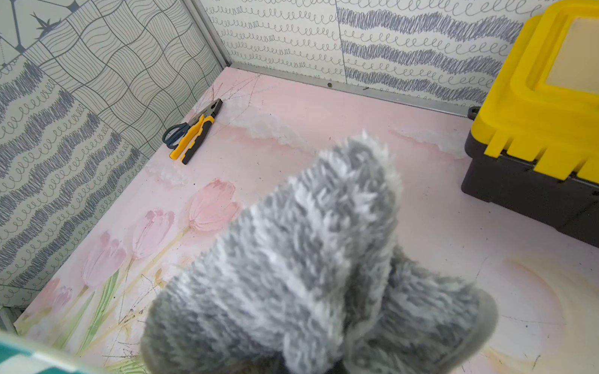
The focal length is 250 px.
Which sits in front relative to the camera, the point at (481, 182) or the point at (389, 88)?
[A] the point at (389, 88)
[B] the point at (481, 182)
B
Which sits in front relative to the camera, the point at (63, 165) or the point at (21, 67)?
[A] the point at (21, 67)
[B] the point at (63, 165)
A
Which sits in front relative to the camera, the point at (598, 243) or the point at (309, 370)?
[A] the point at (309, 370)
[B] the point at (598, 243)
A
